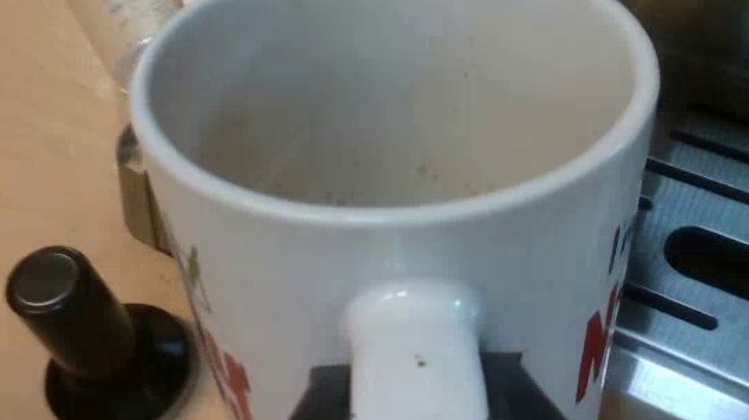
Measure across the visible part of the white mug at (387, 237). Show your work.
Actual size ≈ 7.5 cm
Endpoints: (157, 195), (622, 281)
Size in pixels = √((622 - 157)² + (281 - 195)²) = 473 px
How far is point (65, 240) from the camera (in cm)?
34.0
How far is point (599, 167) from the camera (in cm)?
11.2
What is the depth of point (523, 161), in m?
0.17
